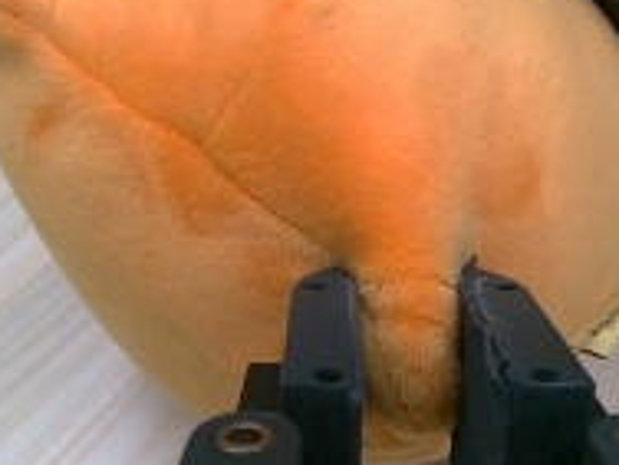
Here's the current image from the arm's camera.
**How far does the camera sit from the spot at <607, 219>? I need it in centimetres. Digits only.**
13.8

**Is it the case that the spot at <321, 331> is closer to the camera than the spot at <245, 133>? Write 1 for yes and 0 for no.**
1

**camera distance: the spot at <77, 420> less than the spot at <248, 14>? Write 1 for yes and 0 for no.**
0

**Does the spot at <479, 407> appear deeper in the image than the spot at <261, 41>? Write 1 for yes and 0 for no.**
0

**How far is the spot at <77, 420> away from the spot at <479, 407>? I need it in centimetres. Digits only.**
12.5

